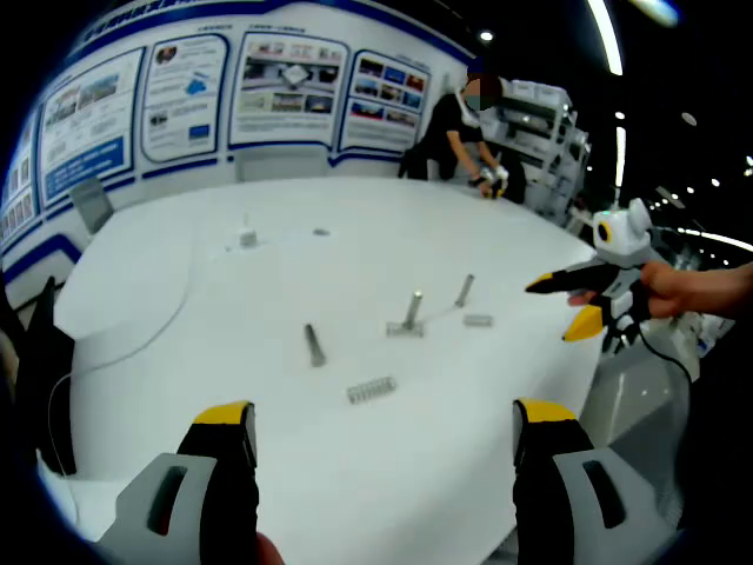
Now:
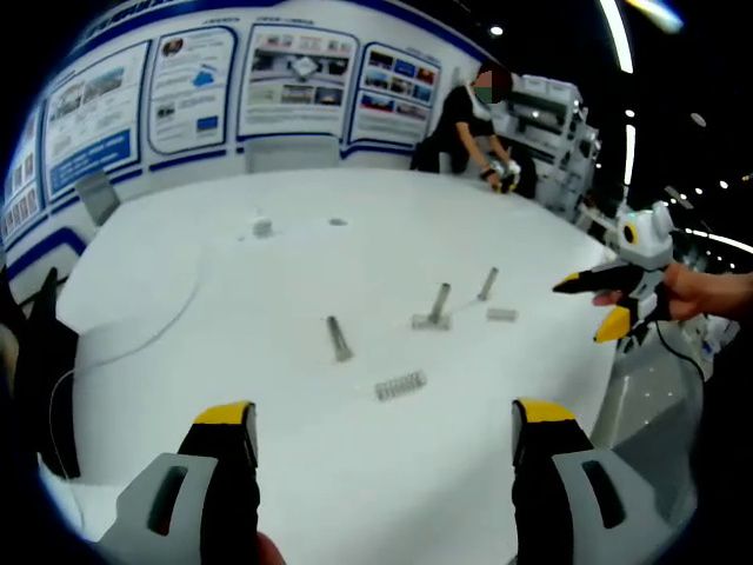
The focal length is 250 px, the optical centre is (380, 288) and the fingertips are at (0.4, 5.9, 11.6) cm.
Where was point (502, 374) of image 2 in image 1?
[475, 378]
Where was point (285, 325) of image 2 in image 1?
[266, 332]
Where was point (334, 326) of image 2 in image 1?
[311, 333]
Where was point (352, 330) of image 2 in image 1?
[328, 336]
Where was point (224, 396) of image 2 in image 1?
[219, 397]
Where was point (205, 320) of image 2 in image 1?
[194, 327]
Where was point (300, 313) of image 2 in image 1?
[281, 320]
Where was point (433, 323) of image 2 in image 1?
[407, 329]
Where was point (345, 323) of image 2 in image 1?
[321, 330]
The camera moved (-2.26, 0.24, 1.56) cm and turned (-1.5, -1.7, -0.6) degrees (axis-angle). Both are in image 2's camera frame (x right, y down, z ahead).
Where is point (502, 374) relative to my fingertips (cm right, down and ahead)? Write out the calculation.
Same point in image 1: (475, 378)
Lens distortion: too large to triangulate
Estimated depth ≈ 26.8 cm
Right of the camera ≈ 15.0 cm
Down from the camera ≈ 10.6 cm
Offset = (right, down, depth) − fingertips = (15.0, 10.6, 26.8) − (0.4, 5.9, 11.6) = (14.6, 4.7, 15.2) cm
Between the fingers? no
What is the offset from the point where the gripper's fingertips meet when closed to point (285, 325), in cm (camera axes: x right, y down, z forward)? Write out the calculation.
Same point in image 1: (266, 332)
Lens distortion: too large to triangulate
Estimated depth ≈ 27.7 cm
Right of the camera ≈ -11.2 cm
Down from the camera ≈ 4.4 cm
Offset = (right, down, depth) − fingertips = (-11.2, 4.4, 27.7) − (0.4, 5.9, 11.6) = (-11.6, -1.5, 16.1) cm
Between the fingers? no
